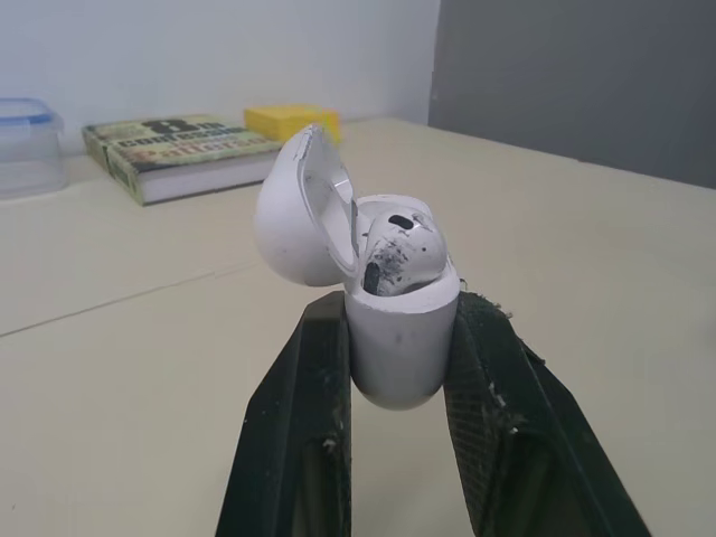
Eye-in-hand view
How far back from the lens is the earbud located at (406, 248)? Around 7 centimetres
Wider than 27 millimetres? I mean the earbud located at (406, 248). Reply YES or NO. NO
